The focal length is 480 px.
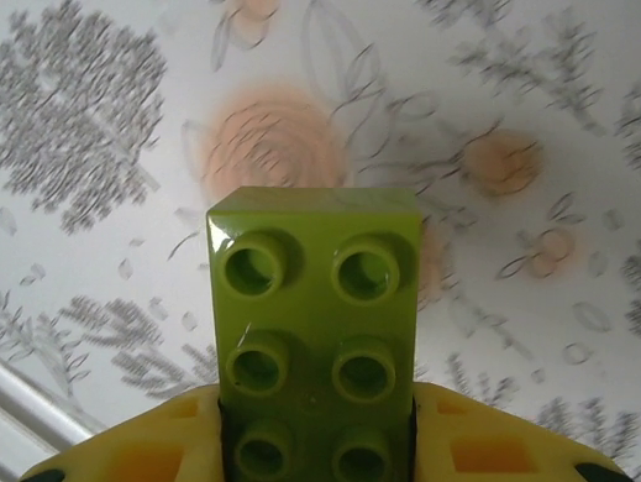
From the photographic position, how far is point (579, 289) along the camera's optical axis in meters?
0.125

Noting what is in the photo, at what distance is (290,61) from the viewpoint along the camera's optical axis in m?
0.116

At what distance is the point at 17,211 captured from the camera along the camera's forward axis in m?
0.138

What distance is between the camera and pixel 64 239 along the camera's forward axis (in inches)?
5.49

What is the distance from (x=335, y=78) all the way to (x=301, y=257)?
0.192 ft

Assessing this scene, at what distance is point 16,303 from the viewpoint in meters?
0.149

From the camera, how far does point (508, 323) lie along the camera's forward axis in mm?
131

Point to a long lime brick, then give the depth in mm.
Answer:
(315, 326), 79 mm

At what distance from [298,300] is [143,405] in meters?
0.104

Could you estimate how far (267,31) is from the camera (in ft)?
0.376

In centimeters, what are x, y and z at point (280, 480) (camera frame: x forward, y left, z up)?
(8.6, 0.7, -4.2)

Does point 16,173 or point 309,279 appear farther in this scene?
point 16,173

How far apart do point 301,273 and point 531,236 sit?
0.073 metres

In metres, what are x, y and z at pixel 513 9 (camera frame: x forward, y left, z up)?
(0.107, -0.043, 0.052)

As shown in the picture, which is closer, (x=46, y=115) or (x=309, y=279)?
(x=309, y=279)

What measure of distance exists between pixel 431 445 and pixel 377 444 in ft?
0.042

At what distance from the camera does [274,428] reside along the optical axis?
0.081 meters

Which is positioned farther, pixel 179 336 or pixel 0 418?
pixel 0 418
